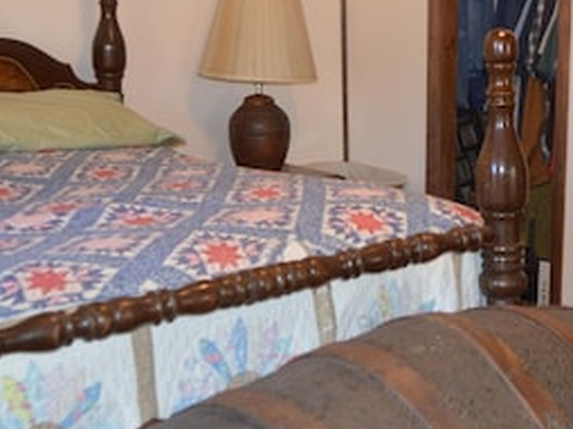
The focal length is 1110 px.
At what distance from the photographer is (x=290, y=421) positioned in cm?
143

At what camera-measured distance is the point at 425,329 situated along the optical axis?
166 centimetres

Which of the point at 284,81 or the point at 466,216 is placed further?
the point at 284,81

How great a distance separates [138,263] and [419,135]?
99.1 inches

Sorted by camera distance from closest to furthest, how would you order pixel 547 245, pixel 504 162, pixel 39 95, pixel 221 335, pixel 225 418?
pixel 225 418, pixel 221 335, pixel 504 162, pixel 39 95, pixel 547 245

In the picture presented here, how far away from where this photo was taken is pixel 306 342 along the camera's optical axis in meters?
2.08

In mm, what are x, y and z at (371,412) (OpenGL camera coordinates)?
(112, -256, -1449)

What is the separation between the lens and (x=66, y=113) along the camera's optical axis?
3349mm

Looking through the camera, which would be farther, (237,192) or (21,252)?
(237,192)

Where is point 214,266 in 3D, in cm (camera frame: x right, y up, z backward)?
(-12, -9, -201)

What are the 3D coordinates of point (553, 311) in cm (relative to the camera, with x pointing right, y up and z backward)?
(44, -16, -180)

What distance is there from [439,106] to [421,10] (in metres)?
0.38

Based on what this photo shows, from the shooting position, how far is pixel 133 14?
4011 mm

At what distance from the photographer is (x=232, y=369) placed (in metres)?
2.00

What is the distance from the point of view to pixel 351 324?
2.16 metres

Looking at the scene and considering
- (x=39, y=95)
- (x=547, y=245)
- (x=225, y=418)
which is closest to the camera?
(x=225, y=418)

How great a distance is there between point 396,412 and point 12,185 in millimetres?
1567

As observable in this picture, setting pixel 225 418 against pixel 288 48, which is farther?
pixel 288 48

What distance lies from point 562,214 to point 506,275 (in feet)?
4.97

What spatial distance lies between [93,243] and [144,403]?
0.36 m

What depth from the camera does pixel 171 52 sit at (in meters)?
4.13

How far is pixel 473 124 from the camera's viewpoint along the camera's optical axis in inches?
184

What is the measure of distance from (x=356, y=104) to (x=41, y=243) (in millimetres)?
2638
